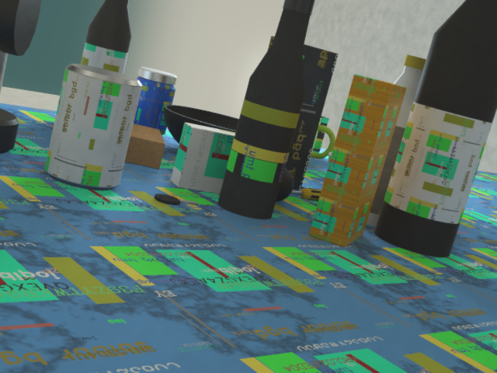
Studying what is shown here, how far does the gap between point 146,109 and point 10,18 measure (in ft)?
1.317

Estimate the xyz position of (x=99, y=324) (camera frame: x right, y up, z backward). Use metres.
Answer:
(-0.085, -0.078, -0.420)

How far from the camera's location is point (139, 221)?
64.9 centimetres

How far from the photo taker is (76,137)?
0.695 meters

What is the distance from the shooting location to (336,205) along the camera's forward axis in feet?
2.443

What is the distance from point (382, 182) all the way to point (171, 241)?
0.350 m

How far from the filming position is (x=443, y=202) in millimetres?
797

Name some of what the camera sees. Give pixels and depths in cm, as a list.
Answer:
- jar (154, 97): 109.8 cm
- bottle (268, 120): 74.8 cm

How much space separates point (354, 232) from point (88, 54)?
473 mm

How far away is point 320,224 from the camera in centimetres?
75.2

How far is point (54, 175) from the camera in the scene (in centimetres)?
70.7

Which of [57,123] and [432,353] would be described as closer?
[432,353]

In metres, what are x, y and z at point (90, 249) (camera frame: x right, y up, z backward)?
(-0.115, -0.046, -0.541)

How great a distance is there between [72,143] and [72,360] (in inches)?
14.14

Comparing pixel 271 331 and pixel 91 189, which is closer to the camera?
pixel 271 331

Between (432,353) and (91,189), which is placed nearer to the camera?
(432,353)

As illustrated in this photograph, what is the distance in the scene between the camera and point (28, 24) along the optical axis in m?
0.760

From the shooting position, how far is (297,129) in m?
0.960
